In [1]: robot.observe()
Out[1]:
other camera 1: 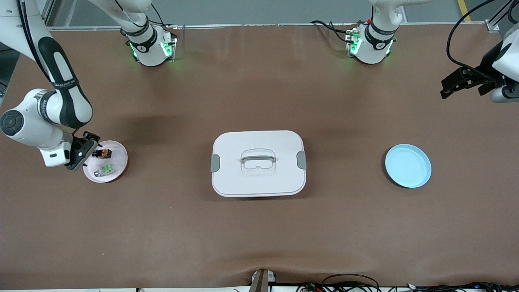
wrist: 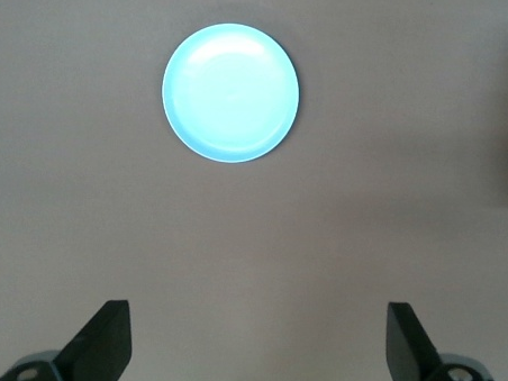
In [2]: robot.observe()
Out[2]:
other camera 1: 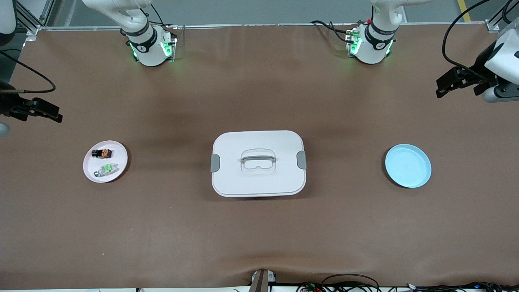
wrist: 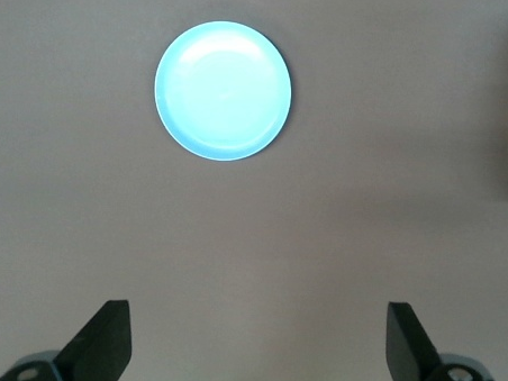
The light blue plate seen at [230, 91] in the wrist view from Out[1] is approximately 18.6 cm in width.
